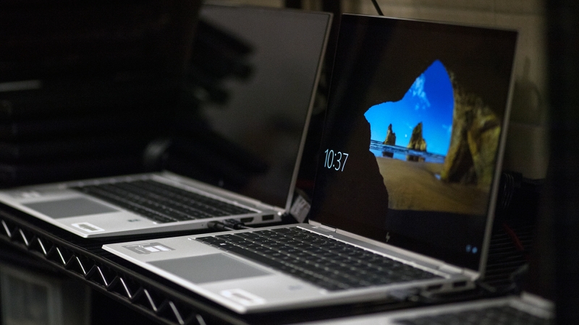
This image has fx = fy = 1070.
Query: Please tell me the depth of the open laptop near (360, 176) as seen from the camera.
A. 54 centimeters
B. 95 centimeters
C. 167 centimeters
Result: B
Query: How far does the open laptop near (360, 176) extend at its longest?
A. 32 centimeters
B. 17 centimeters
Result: A
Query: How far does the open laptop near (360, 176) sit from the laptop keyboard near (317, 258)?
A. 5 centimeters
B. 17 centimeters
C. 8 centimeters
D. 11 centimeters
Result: D
